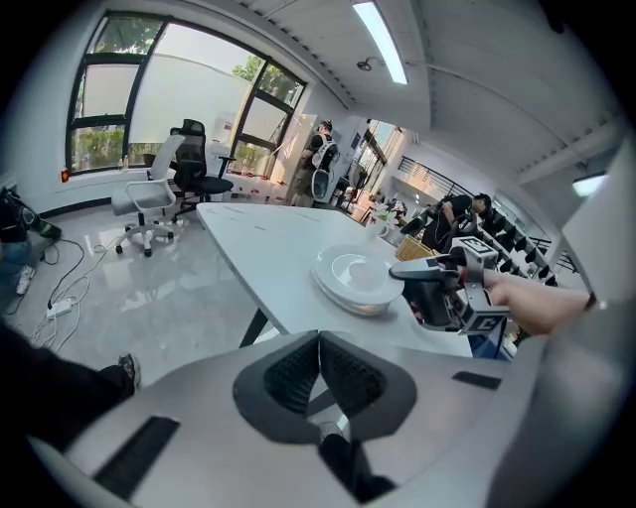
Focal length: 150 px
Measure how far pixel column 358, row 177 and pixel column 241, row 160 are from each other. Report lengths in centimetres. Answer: 342.4 cm
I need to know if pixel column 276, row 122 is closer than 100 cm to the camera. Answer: no
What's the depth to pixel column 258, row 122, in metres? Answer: 2.168 m
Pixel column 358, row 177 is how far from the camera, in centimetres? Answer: 437.1 cm
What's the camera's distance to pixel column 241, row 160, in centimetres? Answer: 245.9 cm
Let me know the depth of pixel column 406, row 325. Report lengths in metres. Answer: 0.240 m
